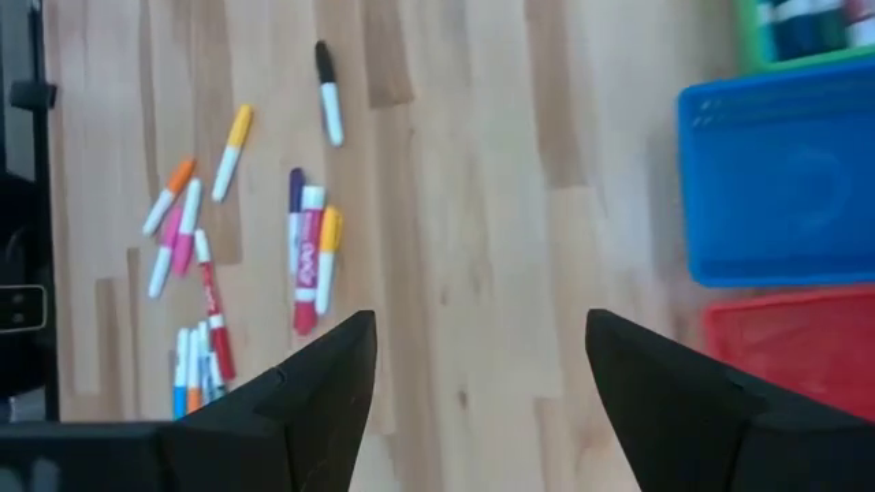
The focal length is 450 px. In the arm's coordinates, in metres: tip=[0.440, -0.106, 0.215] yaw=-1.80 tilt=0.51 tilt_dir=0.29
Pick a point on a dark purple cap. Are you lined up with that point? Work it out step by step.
Dark purple cap: pixel (295, 176)
Going straight down, the gripper lands at: (534, 297)
Gap right in the picture: about -0.196 m
Gap up in the picture: about 0.099 m
Picture right, in the arm's axes = (cos(yaw), sin(yaw)) = (cos(-1.80), sin(-1.80)) = (-0.227, -0.974)
Picture up, in the arm's axes = (-sin(yaw), cos(yaw)) = (0.974, -0.227)
Move = gap right * picture right + gap up * picture up = -0.196 * (-0.227, -0.974) + 0.099 * (0.974, -0.227) = (0.141, 0.168) m
Target = tip + move = (0.440, -0.106) + (0.141, 0.168) = (0.581, 0.062) m
Distance to move = sqrt(0.141^2 + 0.168^2) = 0.219 m
Lined up (within 0.02 m)? 0.219 >= 0.02, so no
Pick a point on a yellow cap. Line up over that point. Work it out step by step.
Yellow cap: pixel (332, 219)
Going straight down, the gripper lands at: (534, 297)
Gap right in the picture: about -0.159 m
Gap up in the picture: about 0.061 m
Picture right, in the arm's axes = (cos(yaw), sin(yaw)) = (cos(-1.80), sin(-1.80)) = (-0.227, -0.974)
Picture up, in the arm's axes = (-sin(yaw), cos(yaw)) = (0.974, -0.227)
Move = gap right * picture right + gap up * picture up = -0.159 * (-0.227, -0.974) + 0.061 * (0.974, -0.227) = (0.096, 0.141) m
Target = tip + move = (0.440, -0.106) + (0.096, 0.141) = (0.536, 0.035) m
Distance to move = sqrt(0.096^2 + 0.141^2) = 0.171 m
Lined up already (within 0.02 m)? 0.171 >= 0.02, so no
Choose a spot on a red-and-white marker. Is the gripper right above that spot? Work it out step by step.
Red-and-white marker: pixel (201, 245)
Going straight down, the gripper lands at: (534, 297)
Gap right in the picture: about -0.291 m
Gap up in the picture: about 0.042 m
Picture right, in the arm's axes = (cos(yaw), sin(yaw)) = (cos(-1.80), sin(-1.80)) = (-0.227, -0.974)
Picture up, in the arm's axes = (-sin(yaw), cos(yaw)) = (0.974, -0.227)
Move = gap right * picture right + gap up * picture up = -0.291 * (-0.227, -0.974) + 0.042 * (0.974, -0.227) = (0.107, 0.274) m
Target = tip + move = (0.440, -0.106) + (0.107, 0.274) = (0.547, 0.168) m
Distance to move = sqrt(0.107^2 + 0.274^2) = 0.294 m
Lined up (within 0.02 m)? 0.294 >= 0.02, so no
